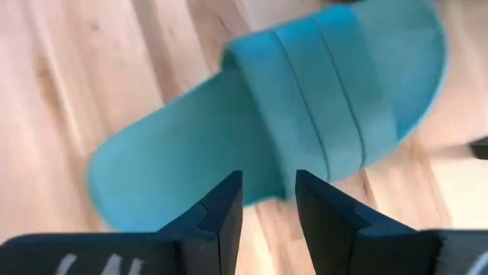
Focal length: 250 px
The end effector reaches the sage green slide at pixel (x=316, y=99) with its fingertips after moving 28 mm to the right, 26 mm up and 47 mm forward.
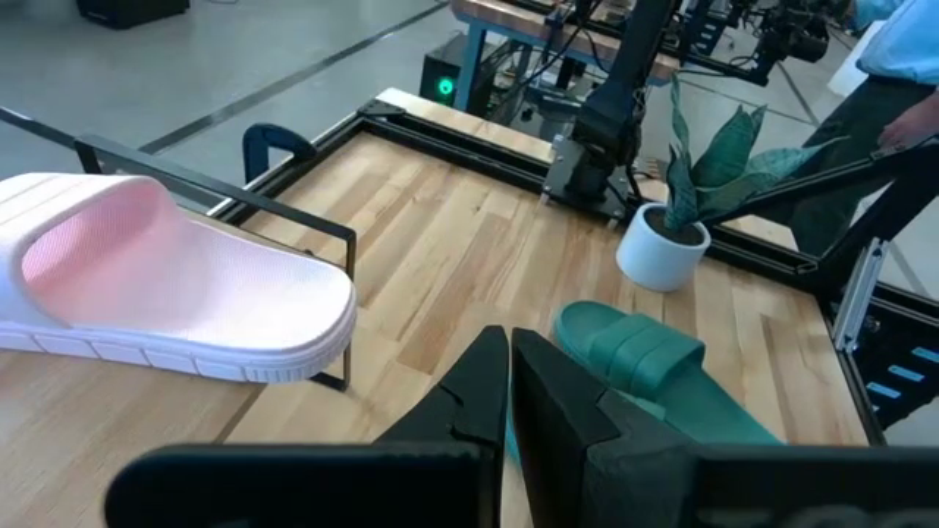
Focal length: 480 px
The end effector reaches the sage green slide at pixel (x=637, y=352) with its fingertips after moving 146 mm to the right, 176 mm down and 304 mm forward.
